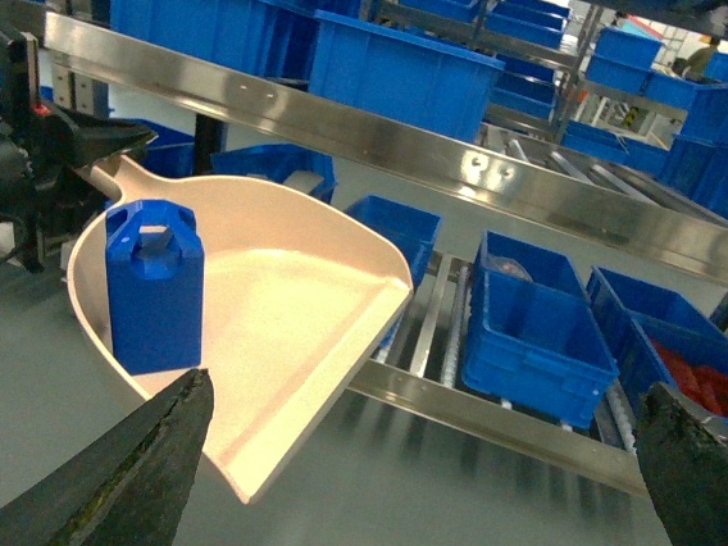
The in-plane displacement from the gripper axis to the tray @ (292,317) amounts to 3 in to the left and 6 in down.
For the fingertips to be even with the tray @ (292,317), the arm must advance 8 in.
